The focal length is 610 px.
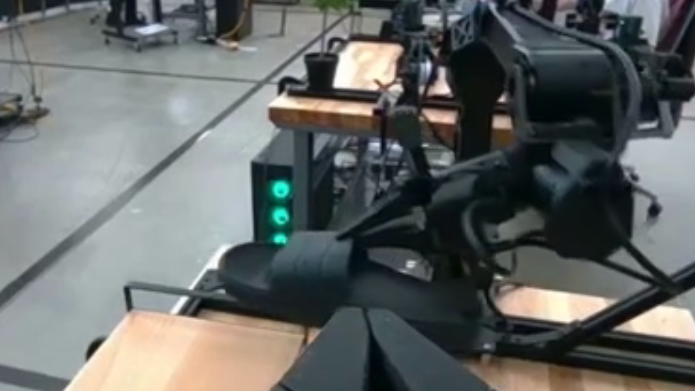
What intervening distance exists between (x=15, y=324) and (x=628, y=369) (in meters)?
2.164

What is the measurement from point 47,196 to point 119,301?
3.741 ft

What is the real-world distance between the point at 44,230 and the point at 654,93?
295.8 cm

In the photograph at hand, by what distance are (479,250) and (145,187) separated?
10.149ft

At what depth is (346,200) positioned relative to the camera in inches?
118.38

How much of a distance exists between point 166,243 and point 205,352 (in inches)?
82.87

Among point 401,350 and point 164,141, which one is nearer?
point 401,350

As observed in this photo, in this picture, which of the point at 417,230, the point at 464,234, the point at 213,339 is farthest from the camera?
the point at 213,339

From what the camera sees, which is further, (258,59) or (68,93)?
(258,59)

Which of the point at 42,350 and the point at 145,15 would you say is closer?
the point at 42,350

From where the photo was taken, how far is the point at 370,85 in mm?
2117

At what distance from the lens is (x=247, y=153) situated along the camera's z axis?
12.671ft

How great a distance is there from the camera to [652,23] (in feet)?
9.883

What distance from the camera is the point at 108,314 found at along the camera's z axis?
2314 mm

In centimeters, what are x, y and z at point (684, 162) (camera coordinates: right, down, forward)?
(214.2, -20.4, 396.9)

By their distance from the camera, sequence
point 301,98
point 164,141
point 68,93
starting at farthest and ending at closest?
point 68,93 > point 164,141 > point 301,98

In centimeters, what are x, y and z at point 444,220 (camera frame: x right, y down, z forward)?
(8.7, 2.4, 55.4)

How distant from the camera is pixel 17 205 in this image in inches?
121.73

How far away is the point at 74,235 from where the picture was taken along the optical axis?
284.0 centimetres

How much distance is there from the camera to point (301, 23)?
7.080m

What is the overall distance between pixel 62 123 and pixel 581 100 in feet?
14.264

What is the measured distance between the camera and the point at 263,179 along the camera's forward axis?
8.357ft

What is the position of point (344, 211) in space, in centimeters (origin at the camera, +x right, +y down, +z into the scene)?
(-1.7, 8.0, 295.4)
